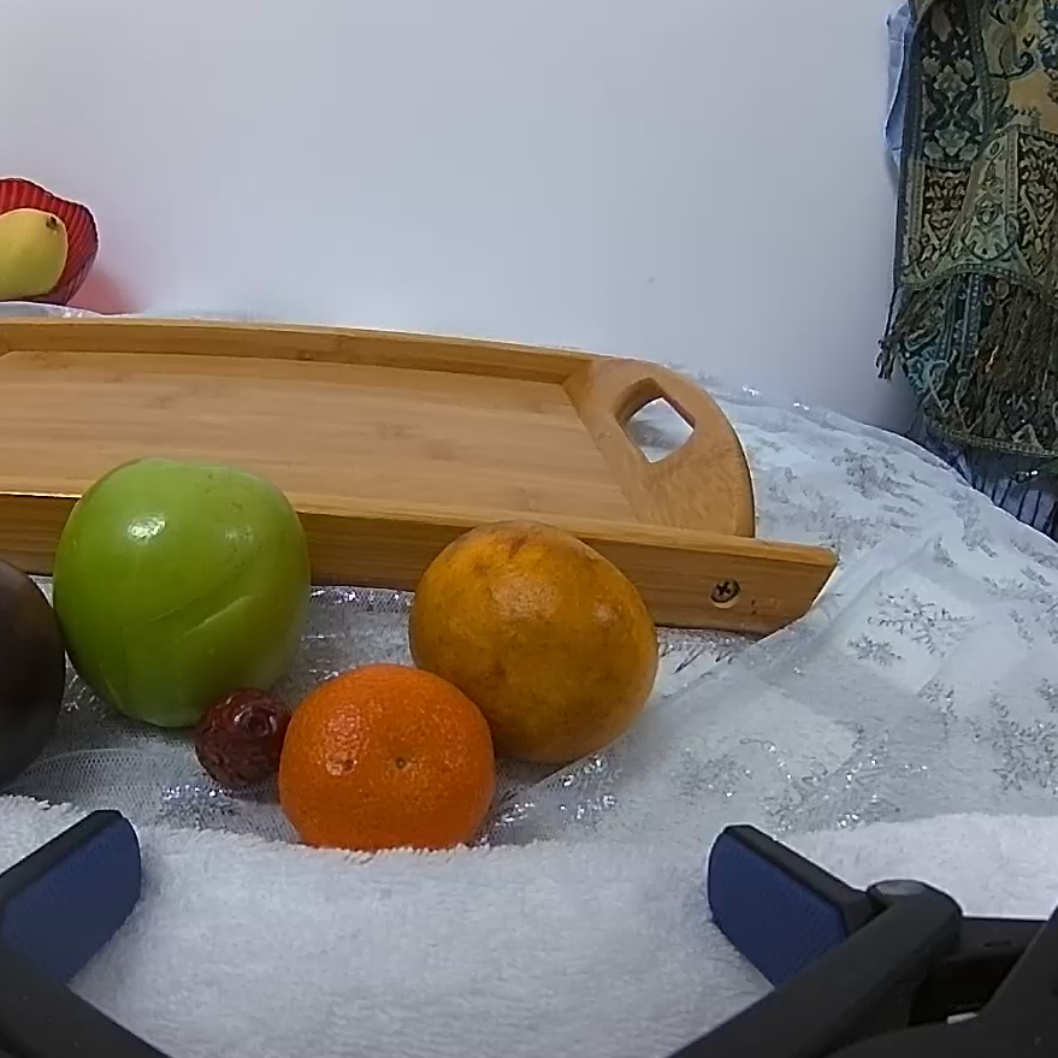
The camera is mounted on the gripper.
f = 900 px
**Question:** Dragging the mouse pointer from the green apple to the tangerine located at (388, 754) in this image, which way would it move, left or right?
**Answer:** right

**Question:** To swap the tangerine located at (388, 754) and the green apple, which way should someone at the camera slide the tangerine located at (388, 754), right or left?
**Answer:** left

